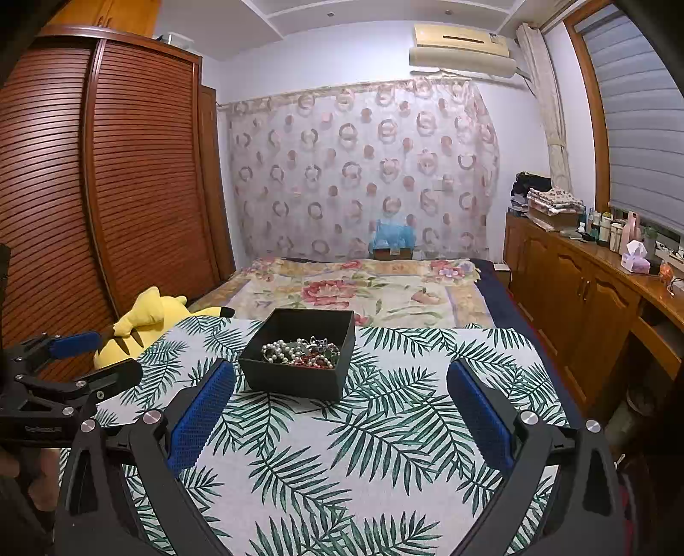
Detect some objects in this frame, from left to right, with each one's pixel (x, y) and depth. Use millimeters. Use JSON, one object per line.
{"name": "yellow plush toy", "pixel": [151, 314], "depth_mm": 647}
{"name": "black box", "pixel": [288, 325], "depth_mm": 410}
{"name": "patterned curtain", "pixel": [314, 173], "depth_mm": 2016}
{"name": "blue plastic bag", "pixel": [387, 235], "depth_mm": 2070}
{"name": "floral bed", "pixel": [439, 293], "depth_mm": 1140}

